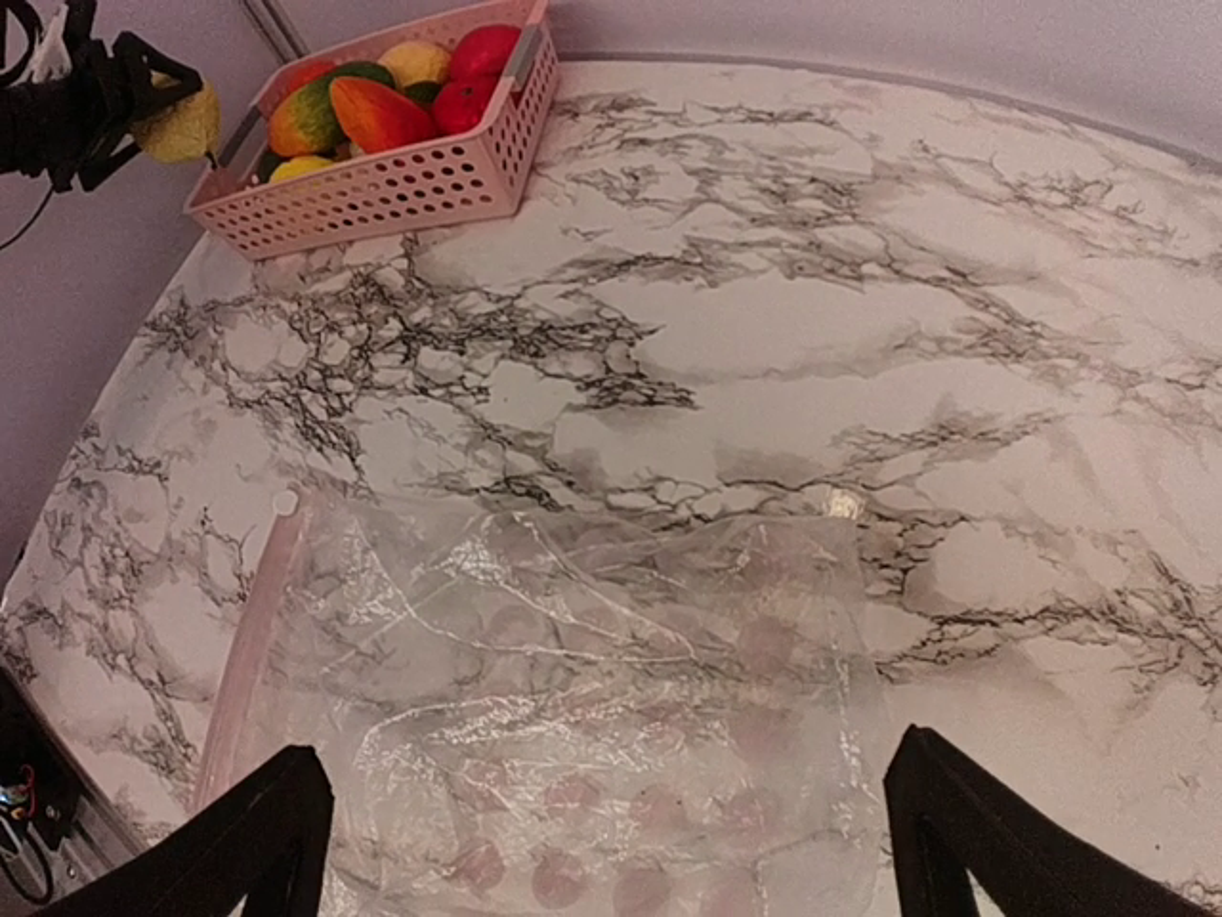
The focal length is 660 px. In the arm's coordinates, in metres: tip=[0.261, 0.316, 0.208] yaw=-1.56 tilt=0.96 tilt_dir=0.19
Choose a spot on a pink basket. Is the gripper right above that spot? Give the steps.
Pink basket: pixel (468, 176)
Where the gripper would land: (712, 771)
Error right in the picture ≈ -0.125 m
Error up in the picture ≈ 0.351 m
Picture right, in the arm's axes = (cos(yaw), sin(yaw)) = (cos(-1.56), sin(-1.56)) = (0.011, -1.000)
Picture up, in the arm's axes = (-sin(yaw), cos(yaw)) = (1.000, 0.011)
Move = error right * picture right + error up * picture up = -0.125 * (0.011, -1.000) + 0.351 * (1.000, 0.011) = (0.350, 0.129) m
Goal = tip + move = (0.261, 0.316) + (0.350, 0.129) = (0.611, 0.445) m
Length of the move = sqrt(0.350^2 + 0.129^2) = 0.373 m
Lined up (within 0.02 m)? 0.373 >= 0.02, so no
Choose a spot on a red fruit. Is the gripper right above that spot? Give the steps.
Red fruit: pixel (379, 119)
Where the gripper would land: (712, 771)
Error right in the picture ≈ -0.178 m
Error up in the picture ≈ 0.383 m
Picture right, in the arm's axes = (cos(yaw), sin(yaw)) = (cos(-1.56), sin(-1.56)) = (0.011, -1.000)
Picture up, in the arm's axes = (-sin(yaw), cos(yaw)) = (1.000, 0.011)
Move = error right * picture right + error up * picture up = -0.178 * (0.011, -1.000) + 0.383 * (1.000, 0.011) = (0.381, 0.182) m
Goal = tip + move = (0.261, 0.316) + (0.381, 0.182) = (0.642, 0.498) m
Length of the move = sqrt(0.381^2 + 0.182^2) = 0.422 m
Lined up (within 0.02 m)? 0.422 >= 0.02, so no
